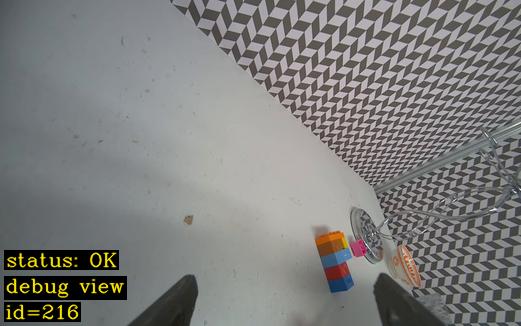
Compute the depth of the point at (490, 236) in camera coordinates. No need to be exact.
It's 63 centimetres away.
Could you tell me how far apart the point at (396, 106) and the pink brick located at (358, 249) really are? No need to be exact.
Approximately 43 centimetres.
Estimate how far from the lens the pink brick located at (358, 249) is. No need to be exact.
Close to 44 centimetres.
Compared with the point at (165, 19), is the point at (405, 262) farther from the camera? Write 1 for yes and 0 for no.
1
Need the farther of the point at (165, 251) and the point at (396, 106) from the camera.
My answer is the point at (396, 106).
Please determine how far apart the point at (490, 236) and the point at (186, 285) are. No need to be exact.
It's about 96 centimetres.
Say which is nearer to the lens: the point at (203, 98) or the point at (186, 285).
That would be the point at (186, 285).
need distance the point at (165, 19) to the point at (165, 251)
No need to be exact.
The distance is about 37 centimetres.
